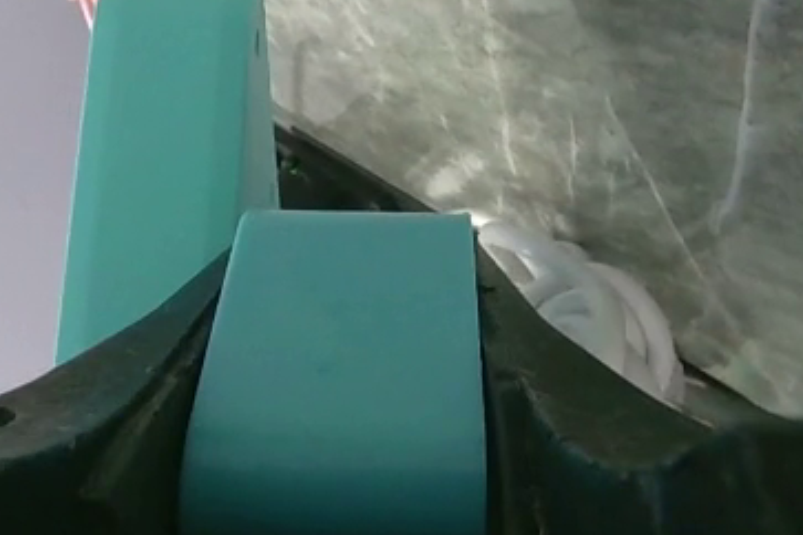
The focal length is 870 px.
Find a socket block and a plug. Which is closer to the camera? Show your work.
Socket block: pixel (328, 441), depth ~ 8.8 cm
Plug: pixel (162, 153), depth ~ 16.3 cm
Comparison: 8.8 < 16.3
Closer: socket block
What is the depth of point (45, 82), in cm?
76.5
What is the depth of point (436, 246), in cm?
11.3
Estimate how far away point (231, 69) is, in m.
0.178
